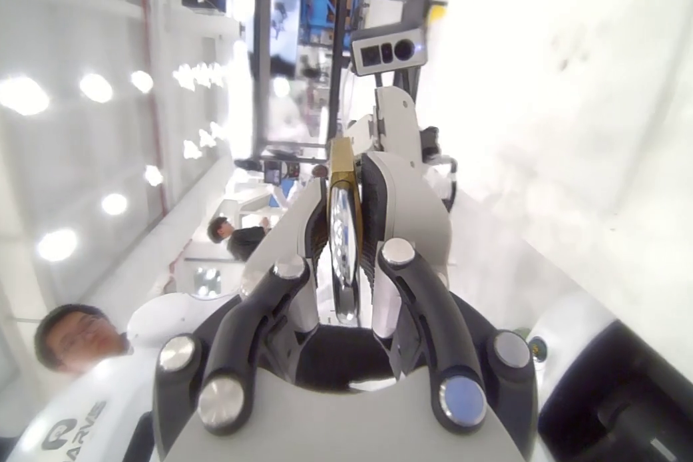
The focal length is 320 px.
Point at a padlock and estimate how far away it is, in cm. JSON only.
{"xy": [341, 186], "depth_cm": 11.0}
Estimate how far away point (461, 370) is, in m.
0.063
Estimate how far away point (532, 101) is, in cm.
36.3
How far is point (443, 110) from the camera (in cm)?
61.7
